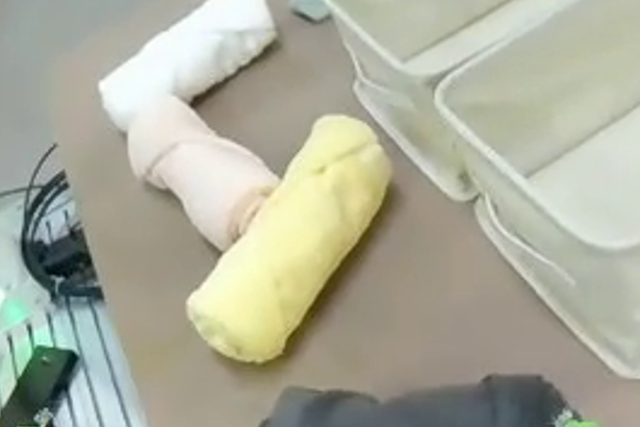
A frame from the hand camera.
- the yellow roll est. width: 0.077m
- the yellow roll longest visible dimension: 0.217m
